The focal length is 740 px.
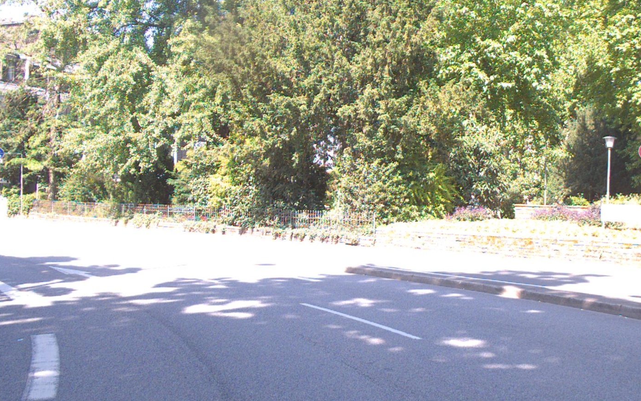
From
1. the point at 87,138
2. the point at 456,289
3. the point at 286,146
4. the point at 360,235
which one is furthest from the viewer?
the point at 87,138

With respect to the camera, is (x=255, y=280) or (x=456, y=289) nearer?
(x=456, y=289)

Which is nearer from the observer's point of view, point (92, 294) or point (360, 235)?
point (92, 294)

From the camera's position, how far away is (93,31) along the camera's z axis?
33.1m

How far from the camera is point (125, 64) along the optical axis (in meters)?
30.7

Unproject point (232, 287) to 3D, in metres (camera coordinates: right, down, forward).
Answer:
(-1.45, 1.37, 12.39)

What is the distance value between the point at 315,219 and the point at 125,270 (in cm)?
1139

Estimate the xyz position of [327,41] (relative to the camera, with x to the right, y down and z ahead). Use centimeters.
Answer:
(21, -459, 2246)

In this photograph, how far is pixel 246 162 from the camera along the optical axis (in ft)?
91.8

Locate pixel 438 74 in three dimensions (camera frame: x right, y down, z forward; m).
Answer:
(4.40, -4.48, 27.59)

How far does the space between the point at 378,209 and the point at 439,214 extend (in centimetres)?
345

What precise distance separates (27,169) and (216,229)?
20.7 meters

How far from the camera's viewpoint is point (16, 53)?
128ft

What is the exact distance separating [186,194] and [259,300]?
803 inches

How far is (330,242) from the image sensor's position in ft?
77.6

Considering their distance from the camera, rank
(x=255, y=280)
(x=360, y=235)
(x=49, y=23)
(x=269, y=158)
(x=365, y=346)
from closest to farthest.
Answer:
(x=365, y=346)
(x=255, y=280)
(x=360, y=235)
(x=269, y=158)
(x=49, y=23)

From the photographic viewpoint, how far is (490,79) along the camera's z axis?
27968 mm

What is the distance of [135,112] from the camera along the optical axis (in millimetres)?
31825

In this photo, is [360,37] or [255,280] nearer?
[255,280]

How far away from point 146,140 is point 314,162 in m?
8.03

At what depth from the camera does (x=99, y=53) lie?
31727 millimetres

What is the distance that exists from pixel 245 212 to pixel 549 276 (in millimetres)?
15321

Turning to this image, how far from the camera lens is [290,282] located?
1342cm
